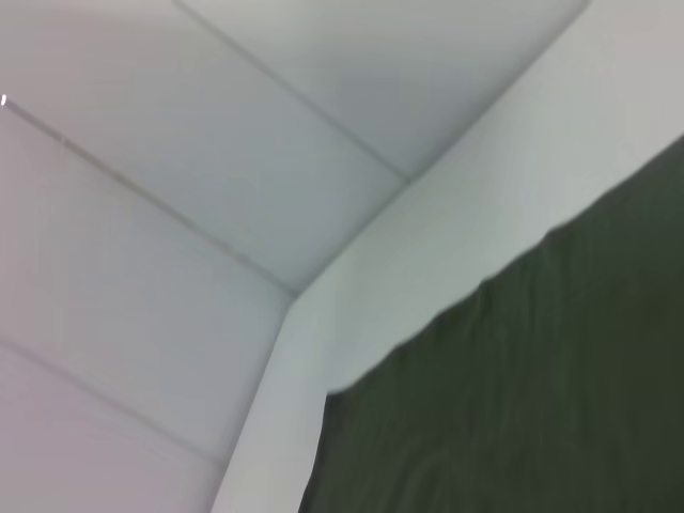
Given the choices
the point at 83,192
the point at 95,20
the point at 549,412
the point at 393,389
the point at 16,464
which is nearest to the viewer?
the point at 549,412

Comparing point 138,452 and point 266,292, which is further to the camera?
point 266,292

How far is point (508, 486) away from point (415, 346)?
261 mm

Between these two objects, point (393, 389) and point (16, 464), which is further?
point (16, 464)

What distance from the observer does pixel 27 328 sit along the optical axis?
1009 mm

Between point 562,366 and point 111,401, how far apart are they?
0.78 m

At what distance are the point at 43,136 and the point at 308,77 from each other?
547 mm

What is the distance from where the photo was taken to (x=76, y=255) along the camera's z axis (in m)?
1.12

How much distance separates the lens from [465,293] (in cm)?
66.2

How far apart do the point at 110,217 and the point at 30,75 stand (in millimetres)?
280

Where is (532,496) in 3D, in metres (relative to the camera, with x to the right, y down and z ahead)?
(0.116, 0.149, 0.410)

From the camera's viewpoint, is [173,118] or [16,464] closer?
[16,464]

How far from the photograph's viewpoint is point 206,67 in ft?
3.43

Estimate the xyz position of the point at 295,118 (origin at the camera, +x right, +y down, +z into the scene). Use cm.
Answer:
(-8.7, -23.2, 106.3)

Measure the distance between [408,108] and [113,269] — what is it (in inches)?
22.94

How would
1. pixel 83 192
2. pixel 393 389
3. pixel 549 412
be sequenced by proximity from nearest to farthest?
1. pixel 549 412
2. pixel 393 389
3. pixel 83 192

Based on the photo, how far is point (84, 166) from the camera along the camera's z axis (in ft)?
4.02

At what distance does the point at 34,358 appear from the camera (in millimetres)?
991

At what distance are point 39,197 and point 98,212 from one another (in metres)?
0.10

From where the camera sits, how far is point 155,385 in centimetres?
107.5

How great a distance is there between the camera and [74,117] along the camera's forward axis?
3.893 feet

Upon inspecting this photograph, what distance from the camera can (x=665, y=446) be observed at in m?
0.34

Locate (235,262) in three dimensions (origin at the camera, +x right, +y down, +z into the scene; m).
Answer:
(-0.227, 0.006, 1.305)
